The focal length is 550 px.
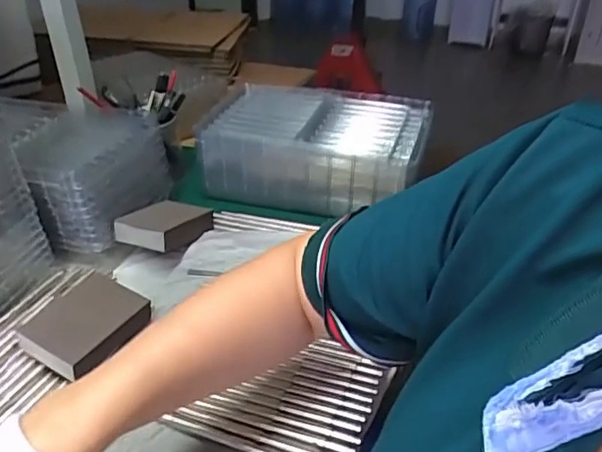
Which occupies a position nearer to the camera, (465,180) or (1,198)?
(465,180)

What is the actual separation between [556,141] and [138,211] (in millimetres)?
484

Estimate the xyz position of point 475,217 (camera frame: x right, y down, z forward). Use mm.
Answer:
(81, -4, 252)

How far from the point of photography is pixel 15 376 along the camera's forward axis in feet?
1.579

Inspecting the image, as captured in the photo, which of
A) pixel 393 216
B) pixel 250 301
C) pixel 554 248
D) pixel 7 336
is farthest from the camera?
pixel 7 336

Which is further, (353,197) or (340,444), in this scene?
(353,197)

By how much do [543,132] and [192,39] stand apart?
101.5 centimetres

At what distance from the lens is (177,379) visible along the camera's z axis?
32.8 cm

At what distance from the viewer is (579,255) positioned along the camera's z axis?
0.217 m

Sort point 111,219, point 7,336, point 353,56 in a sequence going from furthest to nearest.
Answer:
point 353,56
point 111,219
point 7,336

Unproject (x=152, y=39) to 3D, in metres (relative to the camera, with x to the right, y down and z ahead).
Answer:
(-0.318, -0.400, 1.169)

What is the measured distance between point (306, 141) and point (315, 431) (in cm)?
35.0

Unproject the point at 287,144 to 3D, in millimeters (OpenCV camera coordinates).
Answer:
(-16, -100, 673)

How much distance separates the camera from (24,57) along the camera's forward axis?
1.159 m

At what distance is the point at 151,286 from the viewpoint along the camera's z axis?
1.873ft

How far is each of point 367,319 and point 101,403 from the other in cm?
16.1

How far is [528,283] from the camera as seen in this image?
0.761 feet

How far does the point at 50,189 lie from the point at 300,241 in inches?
12.66

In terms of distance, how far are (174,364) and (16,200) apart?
32.1 cm

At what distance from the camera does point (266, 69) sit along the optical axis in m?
1.353

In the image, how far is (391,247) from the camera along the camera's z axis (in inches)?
12.37

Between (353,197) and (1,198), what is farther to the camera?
(353,197)

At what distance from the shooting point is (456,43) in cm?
271.0
